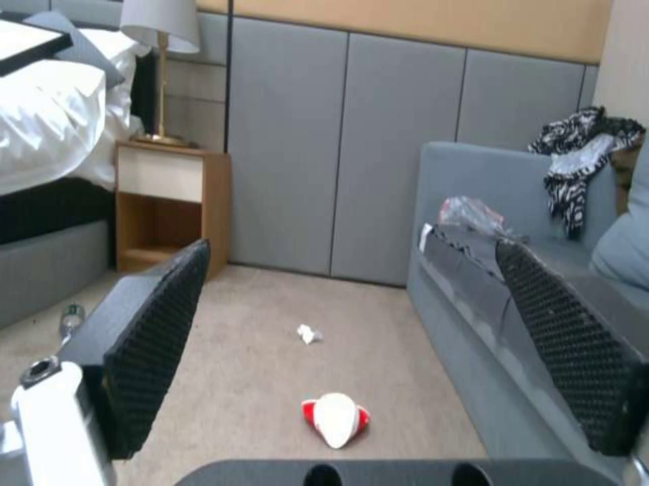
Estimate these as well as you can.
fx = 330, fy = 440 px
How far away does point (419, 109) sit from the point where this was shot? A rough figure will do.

5 ft

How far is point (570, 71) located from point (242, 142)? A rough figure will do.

5 ft

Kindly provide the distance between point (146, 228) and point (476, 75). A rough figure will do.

5 ft

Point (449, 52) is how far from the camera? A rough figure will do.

5 ft

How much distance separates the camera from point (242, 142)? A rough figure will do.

5 ft

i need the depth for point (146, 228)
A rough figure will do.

5 ft

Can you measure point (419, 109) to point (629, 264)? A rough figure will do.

3 ft

